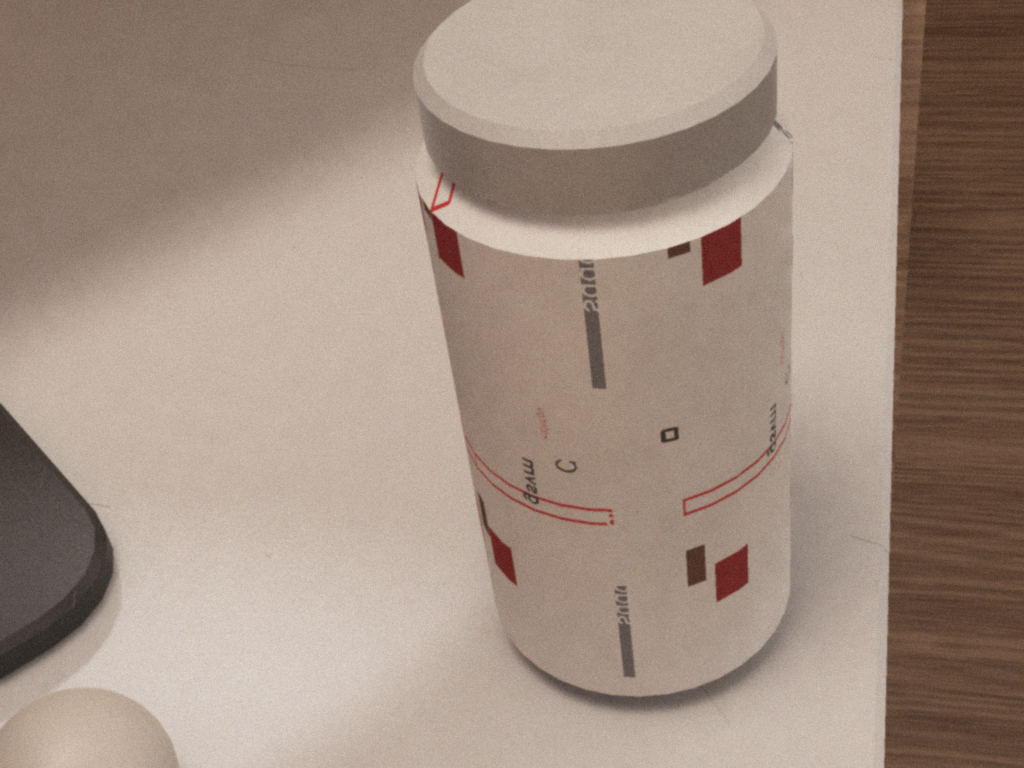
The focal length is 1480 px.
Would you say point x=731, y=574 or point x=14, y=649 is farther from the camera?
A. point x=14, y=649
B. point x=731, y=574
Answer: A
Next, the distance between the jar at x=618, y=324 and point x=731, y=574.
A. 43 millimeters
B. 26 millimeters
C. 69 millimeters
Answer: C
camera to the jar at x=618, y=324 distance pls
A. 132 millimeters
B. 415 millimeters
C. 234 millimeters
D. 736 millimeters
Answer: C
what depth is point x=738, y=314 at
A. 241 millimeters
B. 116 millimeters
Answer: A
How much deeper does point x=1009, y=275 sit in the image than point x=708, y=703?
A. 1360 millimeters
B. 2719 millimeters
Answer: A
From this vantage point, how far off is point x=454, y=371?
A. 149 millimeters
B. 269 millimeters
Answer: B
How far does the camera sit from point x=522, y=47?
A. 237 millimeters
B. 161 millimeters
Answer: A
